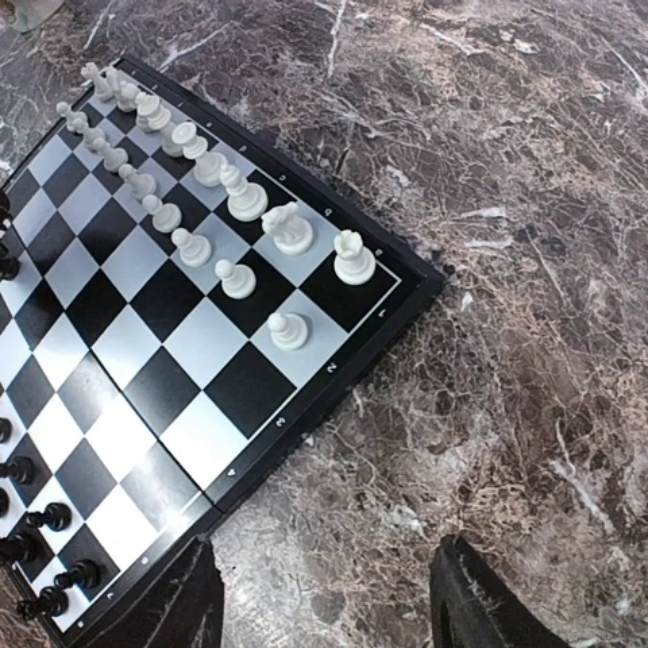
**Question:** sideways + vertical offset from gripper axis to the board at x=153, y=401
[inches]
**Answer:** Left: 3.2 in; down: 1.4 in

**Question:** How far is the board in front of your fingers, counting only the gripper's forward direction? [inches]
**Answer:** Approx. 4.3 in

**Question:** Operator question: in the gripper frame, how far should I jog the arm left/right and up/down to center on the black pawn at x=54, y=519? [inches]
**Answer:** Left: 5.5 in; down: 3.5 in

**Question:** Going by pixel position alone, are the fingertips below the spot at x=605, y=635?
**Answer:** No

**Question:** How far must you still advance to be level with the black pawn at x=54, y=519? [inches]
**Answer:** Approx. 2.8 in

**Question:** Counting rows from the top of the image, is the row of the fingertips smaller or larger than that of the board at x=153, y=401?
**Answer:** Larger

